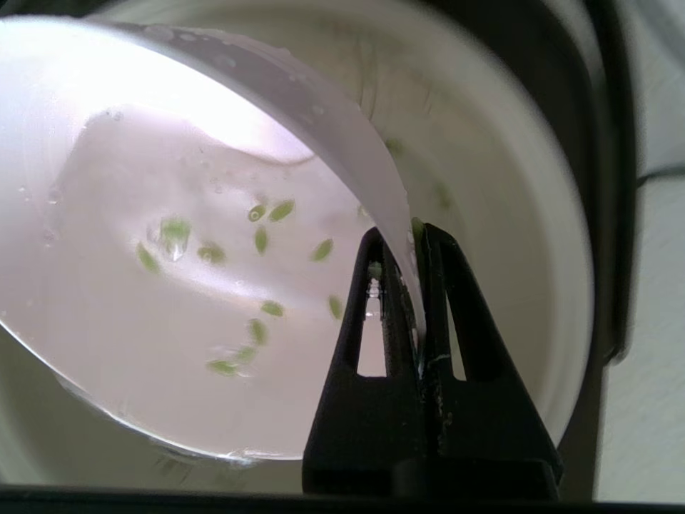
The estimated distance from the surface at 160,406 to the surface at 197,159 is 0.077 m.
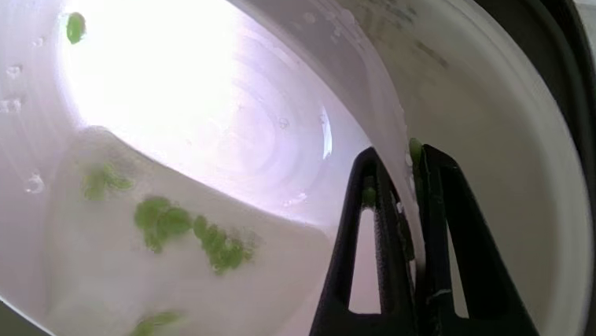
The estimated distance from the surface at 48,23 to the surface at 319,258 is 0.097 m.
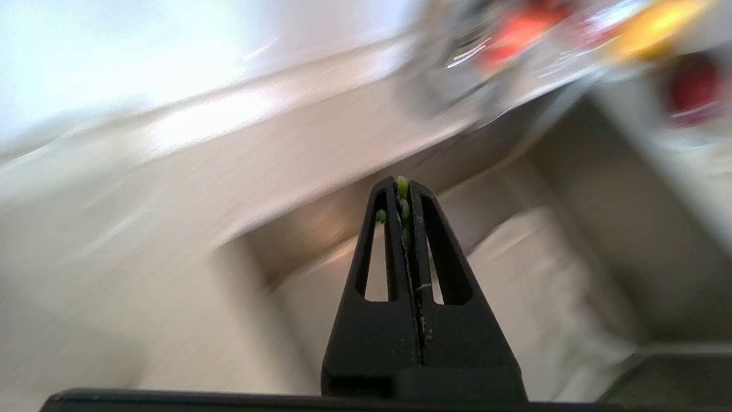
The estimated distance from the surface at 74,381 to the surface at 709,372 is 0.755 m.
